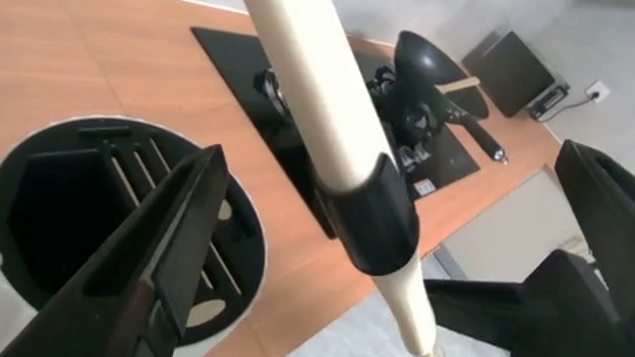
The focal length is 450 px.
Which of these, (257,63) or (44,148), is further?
(257,63)

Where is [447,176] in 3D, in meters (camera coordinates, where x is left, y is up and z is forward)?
(-0.307, 0.005, 1.022)

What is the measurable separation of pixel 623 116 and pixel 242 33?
5.349 ft

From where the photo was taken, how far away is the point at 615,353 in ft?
0.483

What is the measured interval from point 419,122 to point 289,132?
1.157 ft

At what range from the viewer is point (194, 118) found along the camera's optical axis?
1.944 feet

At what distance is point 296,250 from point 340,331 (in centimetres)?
113.0

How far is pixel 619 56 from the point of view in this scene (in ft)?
5.449

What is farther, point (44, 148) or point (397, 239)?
point (44, 148)

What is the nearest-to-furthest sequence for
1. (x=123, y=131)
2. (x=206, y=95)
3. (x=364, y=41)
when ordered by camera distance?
(x=123, y=131) → (x=206, y=95) → (x=364, y=41)

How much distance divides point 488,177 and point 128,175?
3.591ft

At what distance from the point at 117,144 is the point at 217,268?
0.083m

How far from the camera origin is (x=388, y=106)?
3.265 feet

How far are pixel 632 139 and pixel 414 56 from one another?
49.82 inches

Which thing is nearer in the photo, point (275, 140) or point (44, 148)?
point (44, 148)

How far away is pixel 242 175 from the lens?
58.5 cm

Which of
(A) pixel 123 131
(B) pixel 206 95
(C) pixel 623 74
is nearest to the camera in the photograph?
(A) pixel 123 131

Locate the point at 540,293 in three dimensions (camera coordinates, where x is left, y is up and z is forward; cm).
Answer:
(-9.6, -4.9, 18.0)

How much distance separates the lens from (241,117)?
658 mm

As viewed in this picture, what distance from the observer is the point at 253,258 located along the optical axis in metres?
0.259

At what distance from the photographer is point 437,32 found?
1425mm

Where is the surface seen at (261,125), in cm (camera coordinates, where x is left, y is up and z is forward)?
(8.2, 7.9, 67.7)

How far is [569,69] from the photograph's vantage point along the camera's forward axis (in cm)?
177.6
